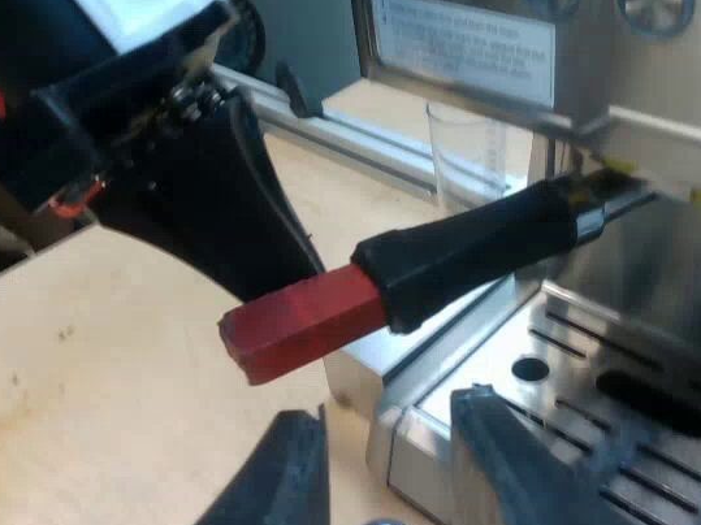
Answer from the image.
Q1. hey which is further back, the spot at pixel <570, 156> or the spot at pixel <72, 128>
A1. the spot at pixel <570, 156>

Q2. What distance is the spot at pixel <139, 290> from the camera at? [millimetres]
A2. about 578 mm

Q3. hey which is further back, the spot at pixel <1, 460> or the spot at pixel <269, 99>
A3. the spot at pixel <269, 99>

